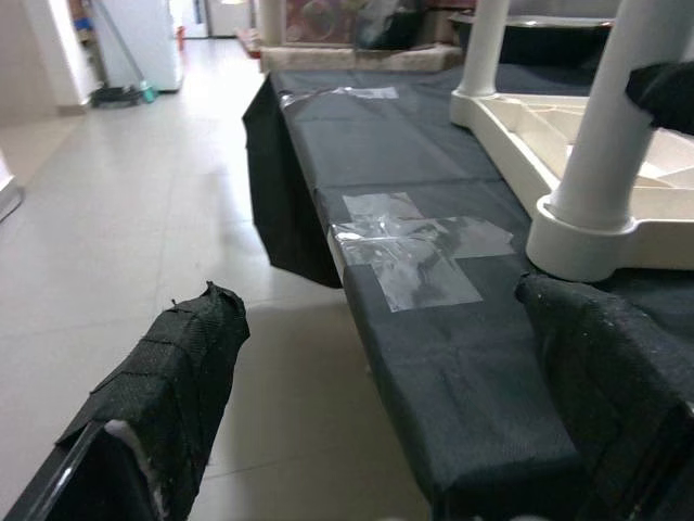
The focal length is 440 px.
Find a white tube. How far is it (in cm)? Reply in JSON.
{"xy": [483, 53], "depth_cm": 52.5}
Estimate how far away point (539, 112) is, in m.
0.484
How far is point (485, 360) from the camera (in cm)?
20.9
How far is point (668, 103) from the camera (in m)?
0.200
